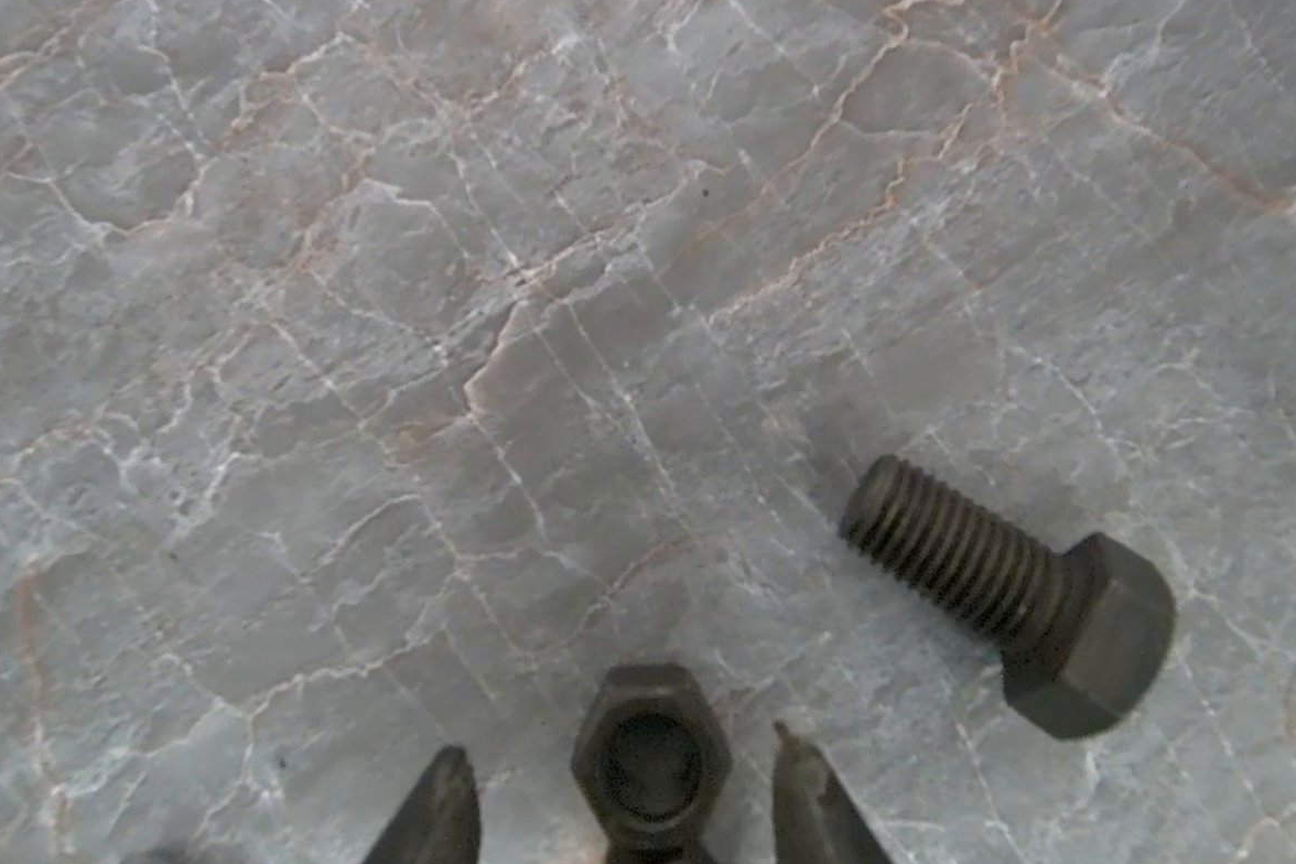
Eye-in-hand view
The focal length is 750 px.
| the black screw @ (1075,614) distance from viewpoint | 10 cm. |
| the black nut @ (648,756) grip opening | 2 cm. |
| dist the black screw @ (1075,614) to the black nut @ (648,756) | 6 cm. |
